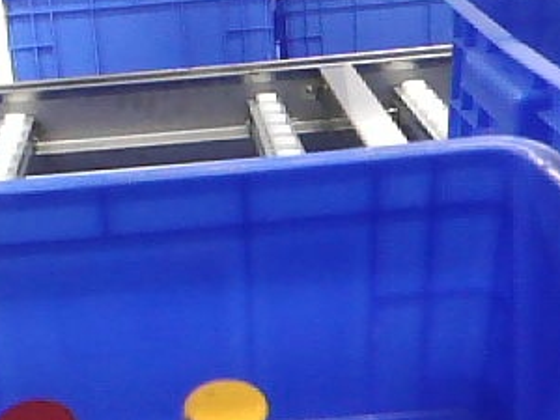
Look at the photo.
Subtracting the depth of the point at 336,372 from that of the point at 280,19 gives 1180 mm.
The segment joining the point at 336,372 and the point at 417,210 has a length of 100 mm.
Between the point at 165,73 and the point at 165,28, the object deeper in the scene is the point at 165,28.
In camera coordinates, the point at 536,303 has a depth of 439 mm.
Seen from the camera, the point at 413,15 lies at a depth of 1703 mm.
